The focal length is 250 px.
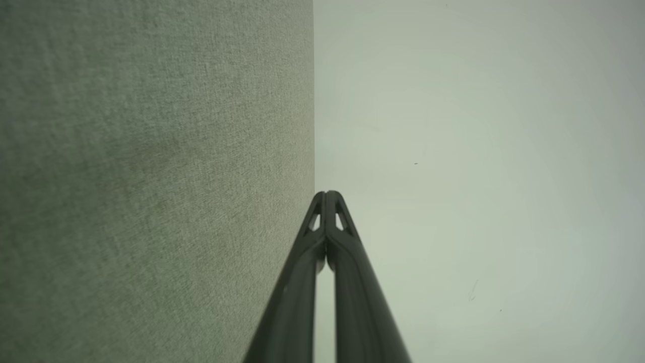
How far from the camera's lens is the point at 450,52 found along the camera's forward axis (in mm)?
384

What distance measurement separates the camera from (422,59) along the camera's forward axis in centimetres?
39.4

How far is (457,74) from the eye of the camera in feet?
1.253

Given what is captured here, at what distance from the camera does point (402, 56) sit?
40.3 cm

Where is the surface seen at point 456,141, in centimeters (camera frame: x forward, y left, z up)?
(41.1, -23.0, 8.9)

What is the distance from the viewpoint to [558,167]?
390 mm

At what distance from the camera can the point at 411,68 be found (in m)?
0.399

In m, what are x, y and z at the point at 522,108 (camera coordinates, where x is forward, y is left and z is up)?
(0.375, -0.322, 0.137)

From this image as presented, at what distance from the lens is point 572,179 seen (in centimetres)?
39.3

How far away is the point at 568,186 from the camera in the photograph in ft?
1.302

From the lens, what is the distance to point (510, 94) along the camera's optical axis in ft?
1.226

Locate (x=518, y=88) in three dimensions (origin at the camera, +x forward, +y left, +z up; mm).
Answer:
(370, -312, 166)
